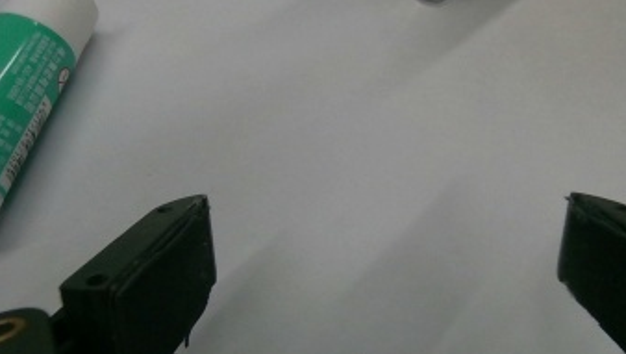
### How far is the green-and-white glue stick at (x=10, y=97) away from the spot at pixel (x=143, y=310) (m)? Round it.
It's about 0.10 m.

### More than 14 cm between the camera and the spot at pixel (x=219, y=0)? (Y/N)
Y.

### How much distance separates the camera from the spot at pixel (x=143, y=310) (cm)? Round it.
Roughly 7 cm.

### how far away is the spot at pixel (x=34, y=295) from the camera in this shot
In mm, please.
About 116 mm from the camera.

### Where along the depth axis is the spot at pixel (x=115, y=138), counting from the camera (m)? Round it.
Approximately 0.15 m.

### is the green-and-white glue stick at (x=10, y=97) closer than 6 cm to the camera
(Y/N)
N.

